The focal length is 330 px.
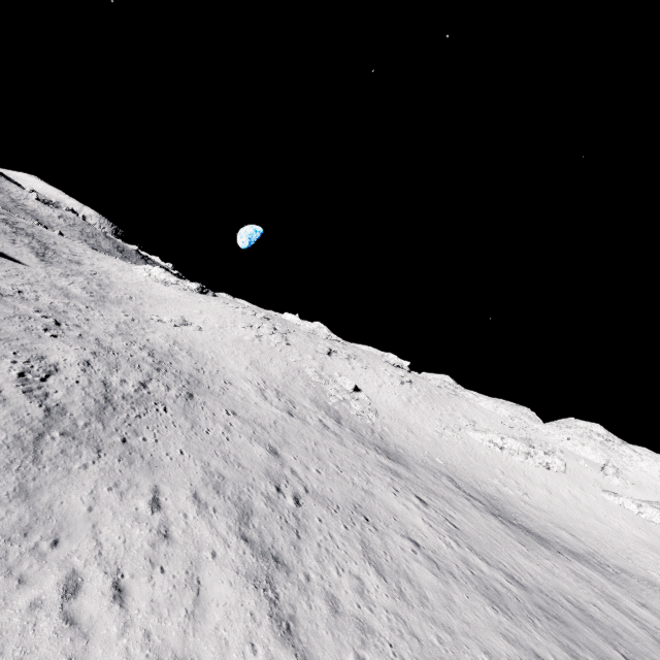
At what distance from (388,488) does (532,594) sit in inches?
324

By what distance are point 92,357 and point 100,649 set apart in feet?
53.7

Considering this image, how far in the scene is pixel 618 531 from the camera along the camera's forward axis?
108 ft

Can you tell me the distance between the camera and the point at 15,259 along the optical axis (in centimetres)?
3300

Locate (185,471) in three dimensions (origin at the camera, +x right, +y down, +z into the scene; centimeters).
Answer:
(-588, 575, 1339)

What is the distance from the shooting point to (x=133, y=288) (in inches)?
1777

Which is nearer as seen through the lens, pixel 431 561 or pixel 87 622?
pixel 87 622

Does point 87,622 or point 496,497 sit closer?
point 87,622

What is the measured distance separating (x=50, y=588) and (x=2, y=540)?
1.75 m

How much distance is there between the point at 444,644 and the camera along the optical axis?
1079 cm

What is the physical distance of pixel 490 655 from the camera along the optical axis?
1105 centimetres

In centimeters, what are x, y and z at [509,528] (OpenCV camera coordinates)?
(1311, 1447, 2405)

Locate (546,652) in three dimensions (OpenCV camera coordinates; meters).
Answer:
(7.98, 11.90, 12.19)

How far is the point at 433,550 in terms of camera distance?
1586cm

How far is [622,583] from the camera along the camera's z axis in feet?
76.9

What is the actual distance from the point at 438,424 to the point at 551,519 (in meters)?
14.7

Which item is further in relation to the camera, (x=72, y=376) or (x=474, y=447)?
(x=474, y=447)

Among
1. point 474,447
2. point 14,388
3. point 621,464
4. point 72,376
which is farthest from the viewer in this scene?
point 621,464

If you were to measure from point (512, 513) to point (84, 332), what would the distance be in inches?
1445

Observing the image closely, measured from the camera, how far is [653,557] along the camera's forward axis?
30156 millimetres

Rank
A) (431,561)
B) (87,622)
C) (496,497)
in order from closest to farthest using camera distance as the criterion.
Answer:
(87,622), (431,561), (496,497)

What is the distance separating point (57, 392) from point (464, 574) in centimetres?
1974

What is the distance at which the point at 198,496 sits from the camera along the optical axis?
12.4 m
